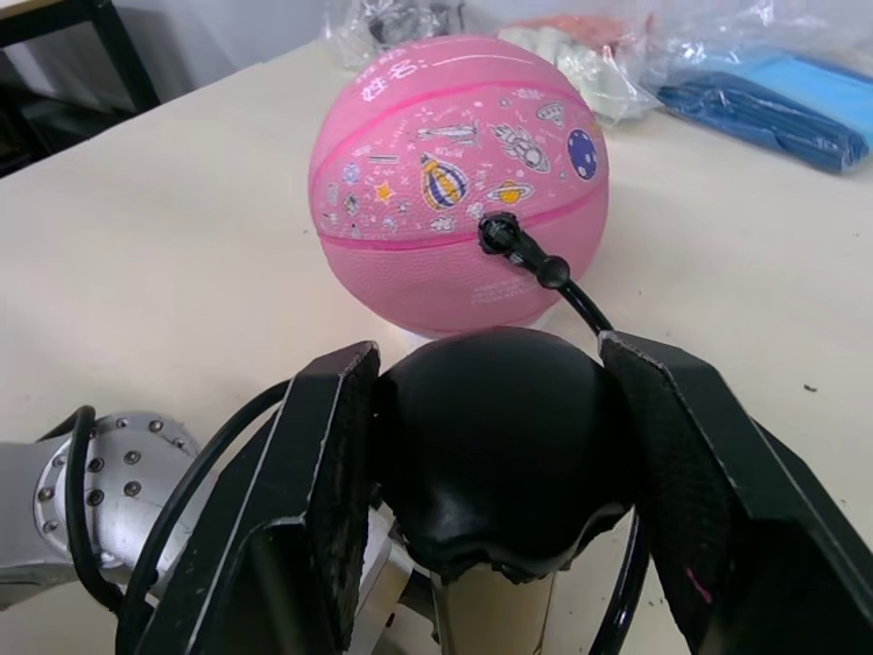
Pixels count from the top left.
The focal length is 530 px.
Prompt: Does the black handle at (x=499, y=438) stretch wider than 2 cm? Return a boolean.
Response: True

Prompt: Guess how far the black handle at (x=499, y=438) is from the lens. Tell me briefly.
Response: Roughly 7.7 cm from the viewpoint.

